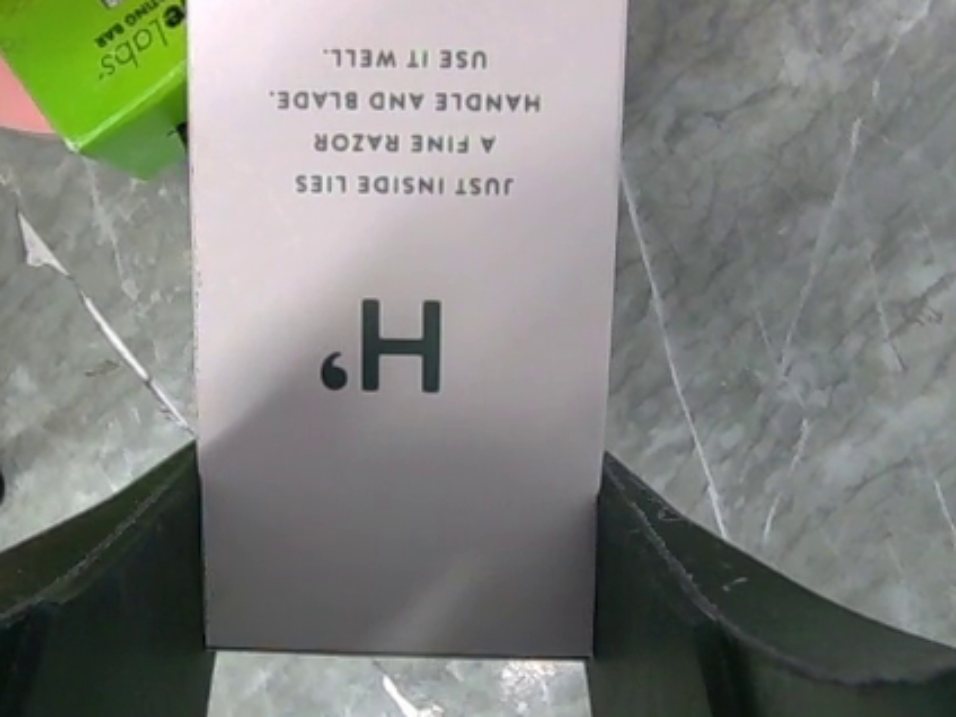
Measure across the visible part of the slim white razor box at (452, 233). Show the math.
True span ~ 5.6 cm
Opposite edges: (192, 233), (614, 233)
Span in the image = 614 - 192 = 422 px
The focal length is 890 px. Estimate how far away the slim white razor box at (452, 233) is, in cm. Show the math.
Depth = focal length * true span / span in the image = 890 * 5.6 / 422 = 11.8 cm
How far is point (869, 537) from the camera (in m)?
0.310
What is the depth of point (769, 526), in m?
0.312
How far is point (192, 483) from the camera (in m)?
0.120
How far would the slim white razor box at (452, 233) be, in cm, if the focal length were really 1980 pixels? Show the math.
Depth = focal length * true span / span in the image = 1980 * 5.6 / 422 = 26.3 cm
